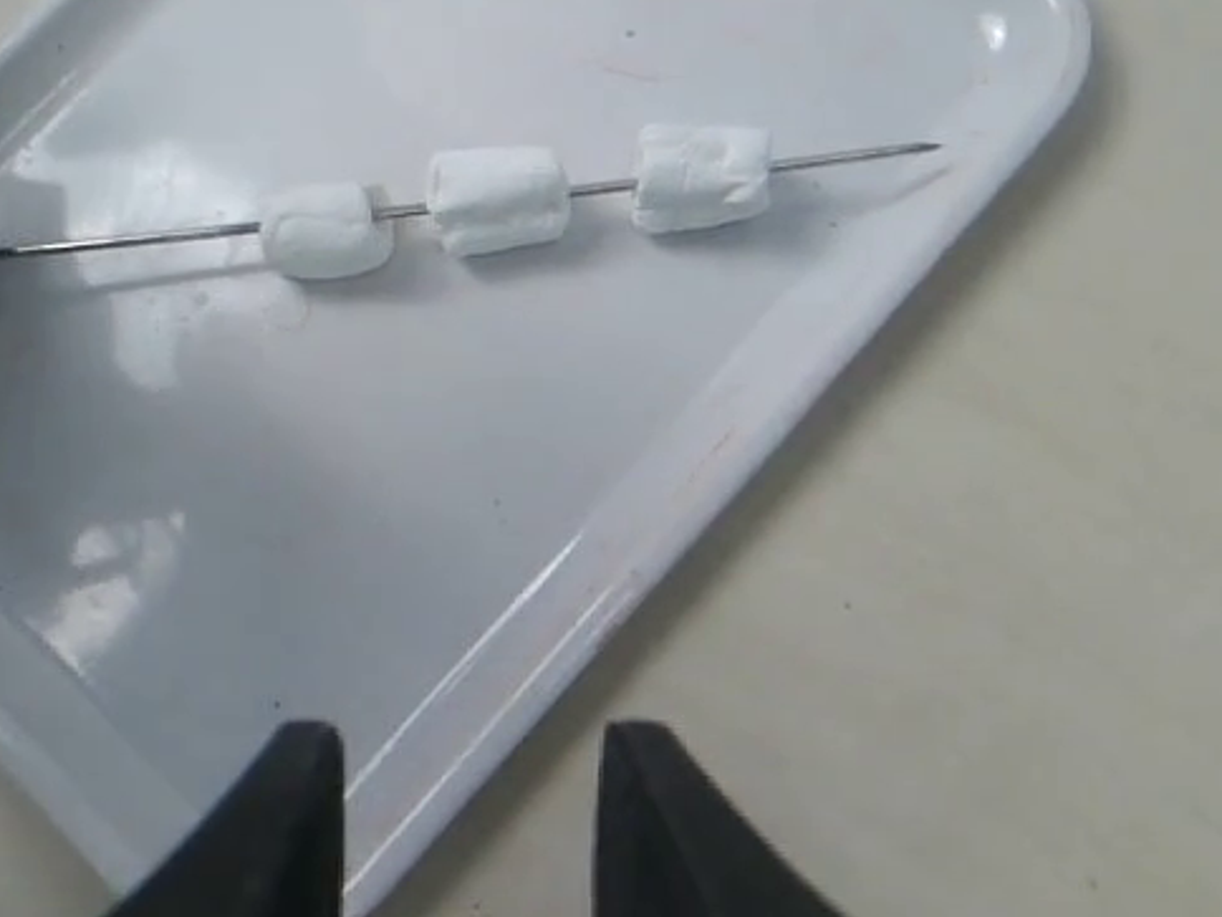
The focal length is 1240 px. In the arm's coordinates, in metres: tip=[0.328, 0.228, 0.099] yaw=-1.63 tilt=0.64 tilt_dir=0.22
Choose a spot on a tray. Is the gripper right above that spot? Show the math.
Tray: at (183, 501)
Where the gripper would land: (582, 807)
Gap right in the picture ~ -0.082 m
Gap up in the picture ~ 0.059 m
Picture right, in the arm's axes = (cos(yaw), sin(yaw)) = (cos(-1.63), sin(-1.63)) = (-0.059, -0.998)
Picture up, in the arm's axes = (-sin(yaw), cos(yaw)) = (0.998, -0.059)
Move = gap right * picture right + gap up * picture up = -0.082 * (-0.059, -0.998) + 0.059 * (0.998, -0.059) = (0.064, 0.078) m
New position = tip + move = (0.328, 0.228) + (0.064, 0.078) = (0.392, 0.306) m
Length of the move = sqrt(0.064**2 + 0.078**2) = 0.101 m
Lined up (within 0.02 m)? 0.101 >= 0.02, so no
